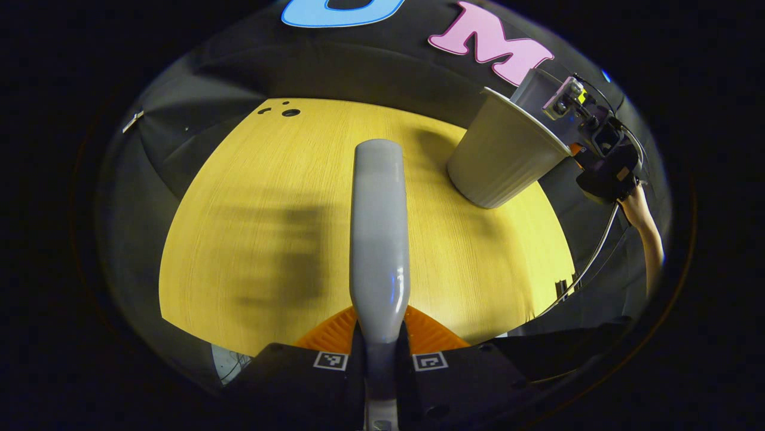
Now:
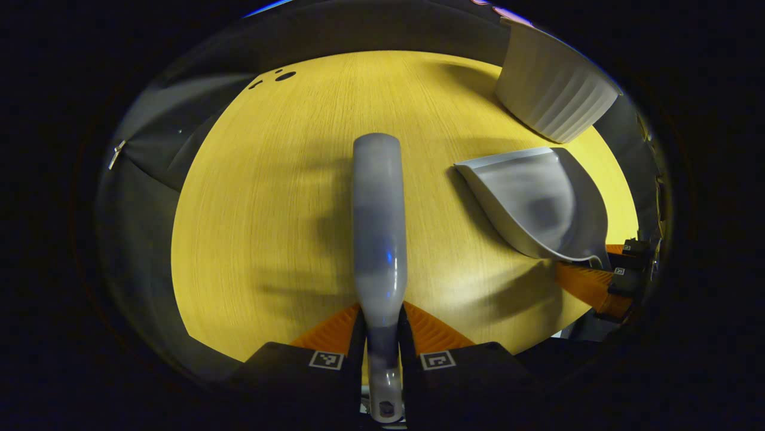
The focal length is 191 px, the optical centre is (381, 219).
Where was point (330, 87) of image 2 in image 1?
[326, 142]
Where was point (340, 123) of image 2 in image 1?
[328, 179]
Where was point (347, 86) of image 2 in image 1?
[338, 144]
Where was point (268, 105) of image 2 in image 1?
[274, 141]
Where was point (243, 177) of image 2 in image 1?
[249, 201]
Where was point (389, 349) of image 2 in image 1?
on the gripper
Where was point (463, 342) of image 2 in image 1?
on the gripper
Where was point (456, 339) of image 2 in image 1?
on the gripper
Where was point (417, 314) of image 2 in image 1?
on the gripper
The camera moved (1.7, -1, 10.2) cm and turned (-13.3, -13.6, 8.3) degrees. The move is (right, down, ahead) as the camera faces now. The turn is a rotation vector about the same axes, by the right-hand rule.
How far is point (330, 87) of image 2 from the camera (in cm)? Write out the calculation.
Match in image 1: (326, 142)
Lens distortion: too large to triangulate
Depth by eye: about 23.8 cm
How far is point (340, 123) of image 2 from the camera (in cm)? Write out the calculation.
Match in image 1: (328, 179)
Lens distortion: too large to triangulate
Depth by eye: about 20.7 cm
